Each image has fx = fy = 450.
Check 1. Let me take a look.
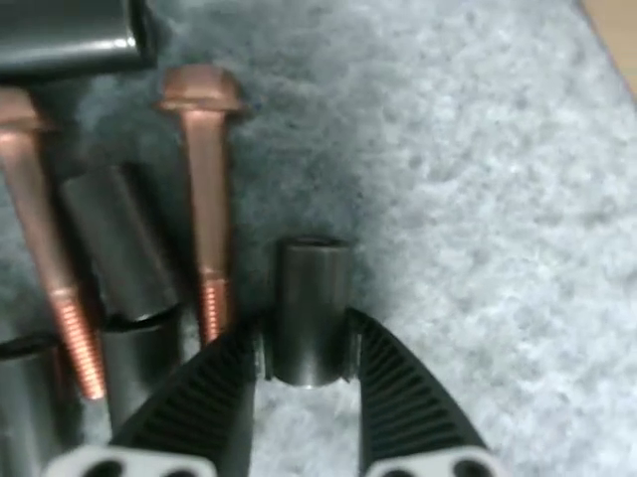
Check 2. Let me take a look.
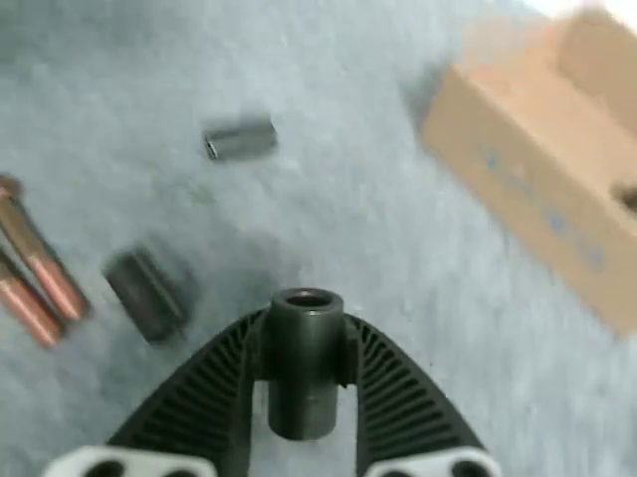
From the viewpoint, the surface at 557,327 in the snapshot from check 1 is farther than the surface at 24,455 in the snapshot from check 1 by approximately 20 mm.
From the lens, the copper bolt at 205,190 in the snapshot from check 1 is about 107 mm away.
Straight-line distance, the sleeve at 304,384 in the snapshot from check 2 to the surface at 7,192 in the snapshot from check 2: 157 mm.
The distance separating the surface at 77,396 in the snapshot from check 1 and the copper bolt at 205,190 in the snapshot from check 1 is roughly 64 mm.
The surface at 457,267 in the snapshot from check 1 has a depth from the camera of 120 mm.
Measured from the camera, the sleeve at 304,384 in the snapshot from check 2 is 110 mm away.
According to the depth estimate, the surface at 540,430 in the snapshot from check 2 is 192 mm from the camera.
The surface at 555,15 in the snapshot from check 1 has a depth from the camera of 109 mm.
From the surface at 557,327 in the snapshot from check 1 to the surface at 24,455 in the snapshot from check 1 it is 139 mm.
